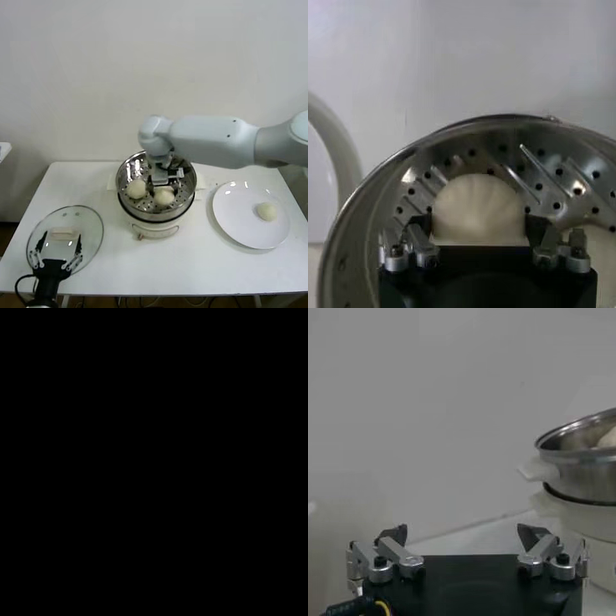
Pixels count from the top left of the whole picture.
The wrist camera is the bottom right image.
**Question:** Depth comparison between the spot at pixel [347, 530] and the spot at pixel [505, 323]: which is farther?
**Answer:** the spot at pixel [347, 530]

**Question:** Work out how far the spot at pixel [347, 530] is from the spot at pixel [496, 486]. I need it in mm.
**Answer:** roughly 453 millimeters

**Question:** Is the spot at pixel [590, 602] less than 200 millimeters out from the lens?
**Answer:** no

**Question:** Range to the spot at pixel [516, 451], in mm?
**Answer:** roughly 733 millimeters

